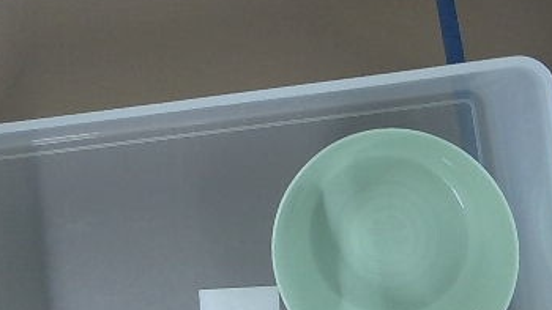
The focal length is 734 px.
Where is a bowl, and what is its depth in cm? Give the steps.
Position in the image: (395, 251)
Edges: (271, 252), (517, 252)
Span in the image = 517 - 271 = 246 px
Actual span ≈ 12.2 cm
Distance from the camera = focal length × actual span / span in the image = 734 × 12.2 / 246 = 36.4 cm
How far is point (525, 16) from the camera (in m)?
0.405
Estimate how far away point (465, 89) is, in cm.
40.0
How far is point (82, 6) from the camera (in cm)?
43.0
